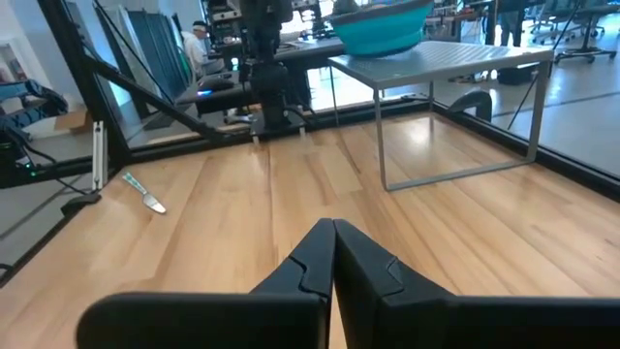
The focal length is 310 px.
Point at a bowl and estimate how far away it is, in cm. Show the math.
Position in the image: (380, 30)
Opposite edges: (341, 39), (424, 18)
Size in pixels = √((424 − 341)² + (39 − 18)²) = 86 px
True size ≈ 13.6 cm
Depth = focal length × true size / size in pixels = 310 × 13.6 / 86 = 49.0 cm
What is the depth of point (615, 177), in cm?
35.8
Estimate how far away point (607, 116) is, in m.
2.620
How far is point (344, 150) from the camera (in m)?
0.595
